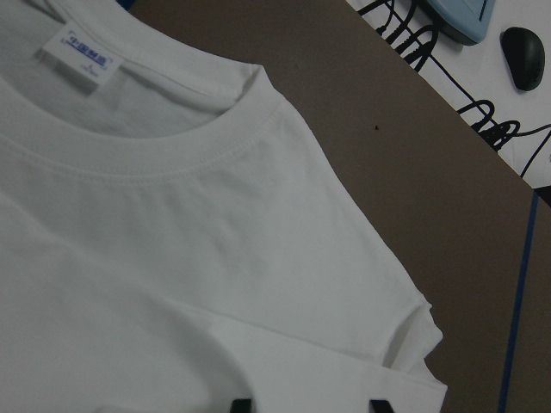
Q1. Let me know how far beyond the small white collar label at pixel 79,54 the dark computer mouse at pixel 520,56 sits along the viewing direction. Measure in cm. Number only.
A1. 44.0

Q2. How much distance separates the camera from the ribbed collar at pixel 215,138? Measure in cm. Number only.
A2. 23.3

Q3. What distance separates the spot at 71,141 from the camera? Measure in cm. Number only.
A3. 19.3

Q4. Is it the spot at 365,390 or the spot at 498,310 that's farther from the camera?
A4. spot at 498,310

Q5. Looking at this photo, what's the depth of the spot at 17,78? Measure in cm. Number only.
A5. 18.6

Q6. How far back from the lens is the spot at 351,45? Measure in cm. Number only.
A6. 31.1

